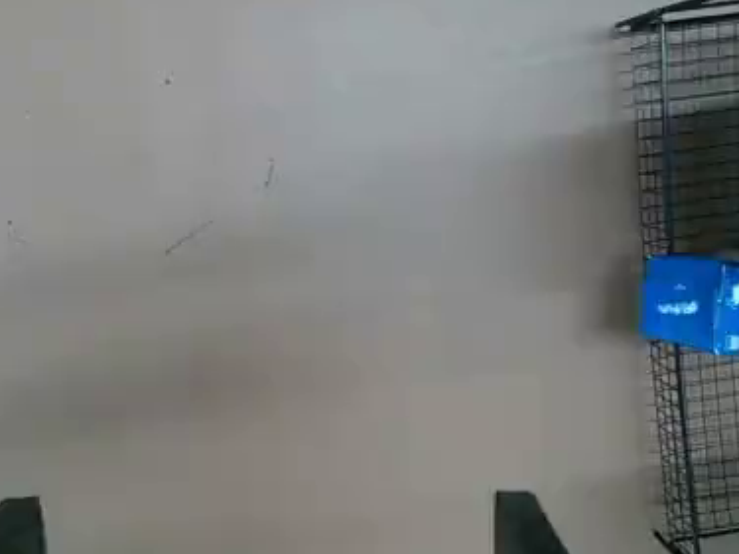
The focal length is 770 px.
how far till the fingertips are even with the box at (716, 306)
29.5 centimetres
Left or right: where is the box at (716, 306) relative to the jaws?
Right
